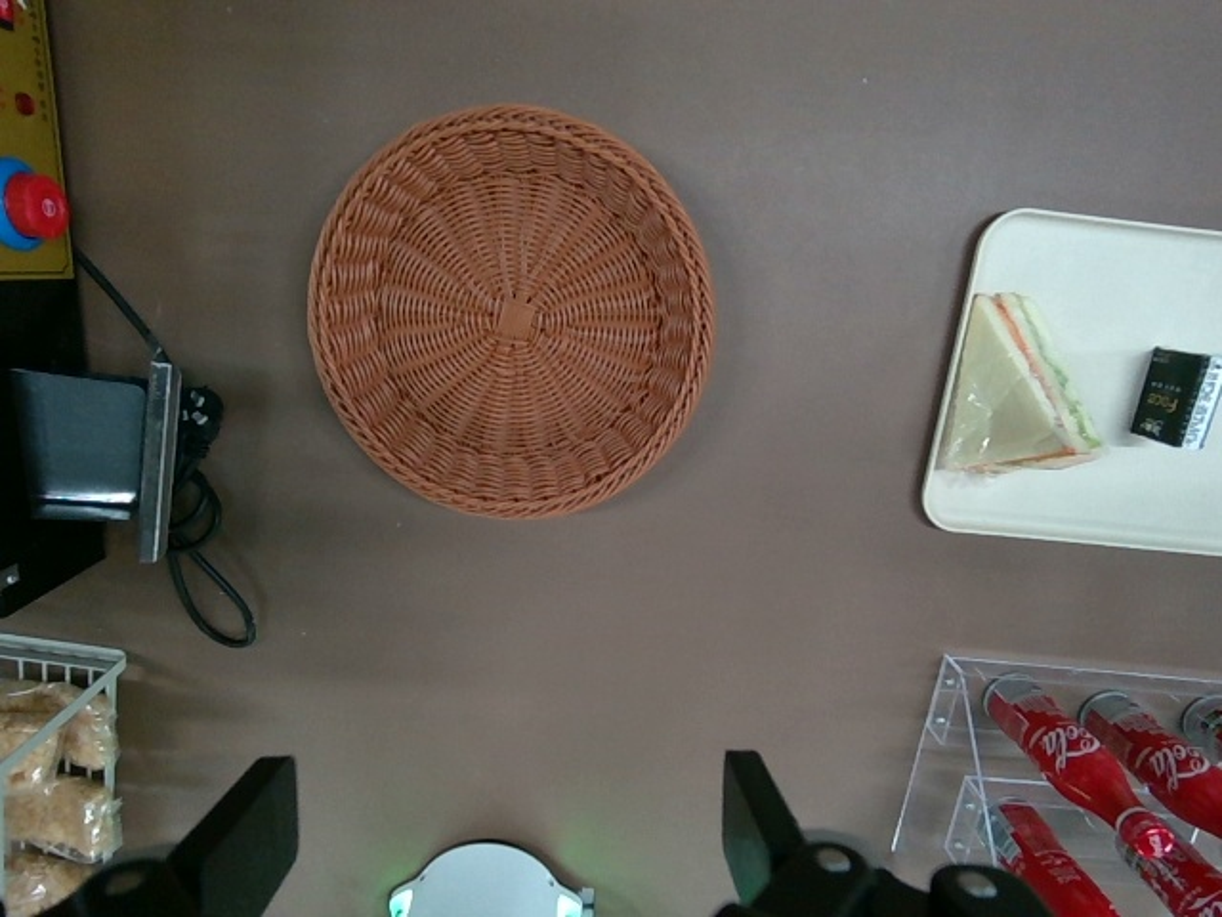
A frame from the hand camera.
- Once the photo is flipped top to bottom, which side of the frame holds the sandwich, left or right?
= right
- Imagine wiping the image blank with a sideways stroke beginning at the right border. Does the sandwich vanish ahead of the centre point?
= yes
